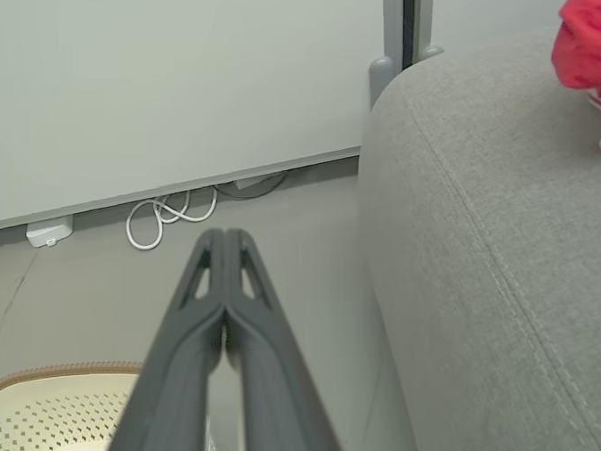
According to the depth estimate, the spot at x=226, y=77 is 70.6 cm from the camera.
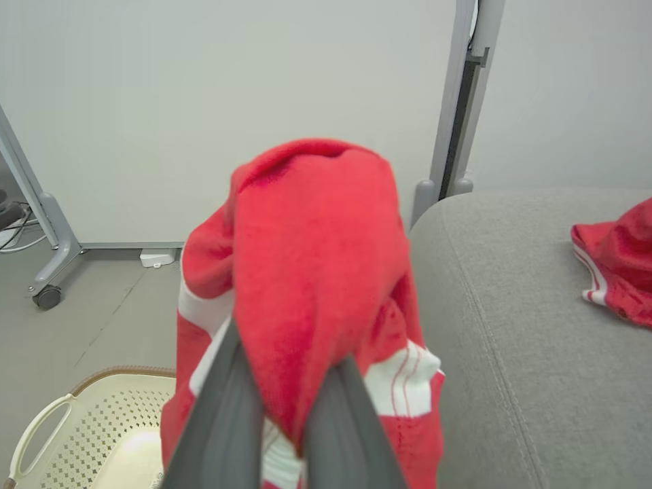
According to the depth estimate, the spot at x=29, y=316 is 74.0 cm from the camera.
